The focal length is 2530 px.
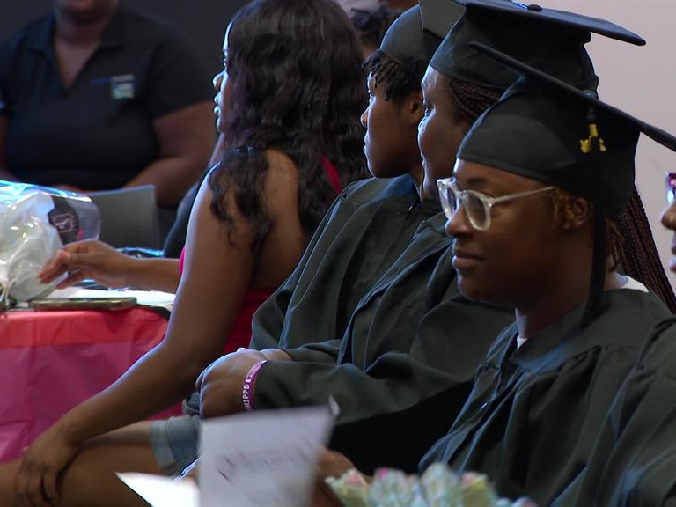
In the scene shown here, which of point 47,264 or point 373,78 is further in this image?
point 47,264

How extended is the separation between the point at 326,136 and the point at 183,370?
0.82m

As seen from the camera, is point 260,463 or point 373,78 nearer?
point 260,463

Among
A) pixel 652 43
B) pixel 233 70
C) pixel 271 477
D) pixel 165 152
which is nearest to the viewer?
pixel 271 477

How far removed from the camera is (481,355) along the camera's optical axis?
4.32 metres

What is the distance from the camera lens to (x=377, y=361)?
4460 mm

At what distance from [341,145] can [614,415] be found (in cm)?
293

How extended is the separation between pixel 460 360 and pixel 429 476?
2036 mm

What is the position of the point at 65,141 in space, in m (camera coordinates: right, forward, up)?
(-1.11, 10.35, 0.46)

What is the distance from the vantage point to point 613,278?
3827mm

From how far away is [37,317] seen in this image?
242 inches

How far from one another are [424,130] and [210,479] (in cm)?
186

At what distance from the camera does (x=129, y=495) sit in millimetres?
5486

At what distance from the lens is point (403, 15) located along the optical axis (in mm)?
5241

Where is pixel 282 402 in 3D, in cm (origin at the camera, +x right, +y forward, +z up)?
(-10, 459, -27)

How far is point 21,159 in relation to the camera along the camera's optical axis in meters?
10.5

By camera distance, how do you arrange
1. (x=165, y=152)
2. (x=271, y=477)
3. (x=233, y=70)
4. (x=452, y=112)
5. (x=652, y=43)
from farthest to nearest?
(x=165, y=152) > (x=652, y=43) > (x=233, y=70) > (x=452, y=112) > (x=271, y=477)

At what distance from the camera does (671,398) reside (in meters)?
3.17

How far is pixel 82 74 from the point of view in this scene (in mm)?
10537

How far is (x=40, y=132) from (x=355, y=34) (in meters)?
4.36

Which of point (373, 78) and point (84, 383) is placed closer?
point (373, 78)

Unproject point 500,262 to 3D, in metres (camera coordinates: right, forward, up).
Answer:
(0.24, 3.71, -0.01)

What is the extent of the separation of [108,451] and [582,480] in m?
2.45
